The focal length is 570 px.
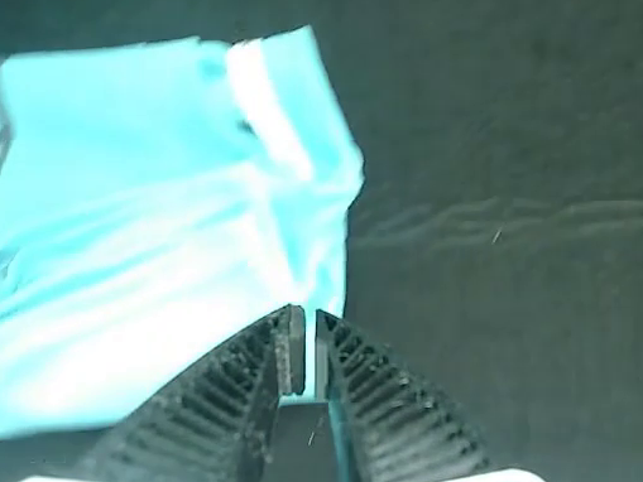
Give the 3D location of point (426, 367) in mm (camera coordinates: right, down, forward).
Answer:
(43, 52, 231)

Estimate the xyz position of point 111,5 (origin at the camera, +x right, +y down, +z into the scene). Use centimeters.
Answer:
(-7.8, -8.8, 21.6)

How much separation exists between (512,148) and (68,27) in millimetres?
175

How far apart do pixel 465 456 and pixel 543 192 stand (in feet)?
0.536

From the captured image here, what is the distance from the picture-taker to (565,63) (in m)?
0.219

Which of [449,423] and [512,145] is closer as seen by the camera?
[449,423]

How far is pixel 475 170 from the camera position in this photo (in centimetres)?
22.3

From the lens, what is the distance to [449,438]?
8.8cm

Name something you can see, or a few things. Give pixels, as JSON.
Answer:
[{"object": "teal shirt", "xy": [140, 255]}]

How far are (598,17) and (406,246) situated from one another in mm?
115

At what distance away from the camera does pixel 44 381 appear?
0.686ft

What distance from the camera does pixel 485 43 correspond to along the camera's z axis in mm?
218

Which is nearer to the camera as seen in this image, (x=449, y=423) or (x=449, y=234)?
(x=449, y=423)

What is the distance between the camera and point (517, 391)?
0.763ft

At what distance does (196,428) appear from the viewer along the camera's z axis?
0.297ft

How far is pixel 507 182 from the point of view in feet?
0.733

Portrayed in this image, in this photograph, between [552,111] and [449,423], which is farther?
[552,111]

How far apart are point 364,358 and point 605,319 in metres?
0.163
